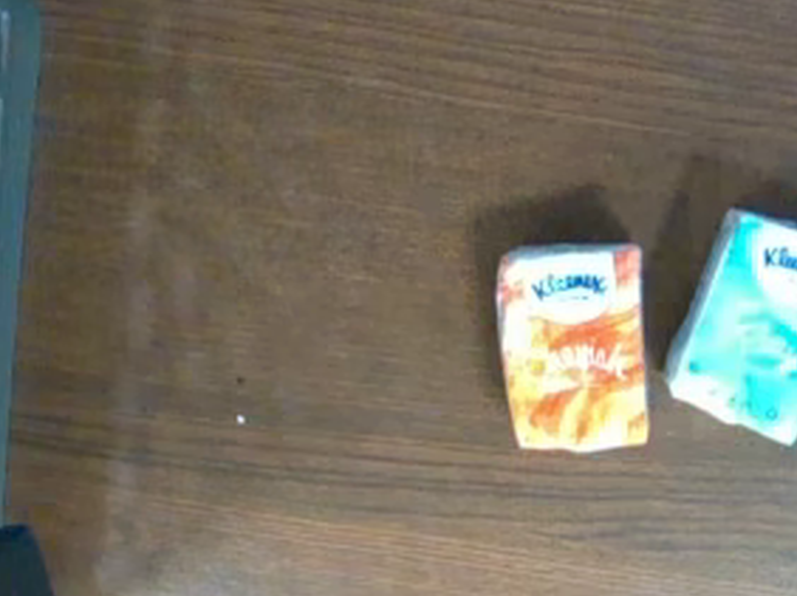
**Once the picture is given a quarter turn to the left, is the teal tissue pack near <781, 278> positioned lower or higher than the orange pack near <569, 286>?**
higher

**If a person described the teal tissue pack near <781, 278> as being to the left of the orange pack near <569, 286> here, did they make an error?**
yes

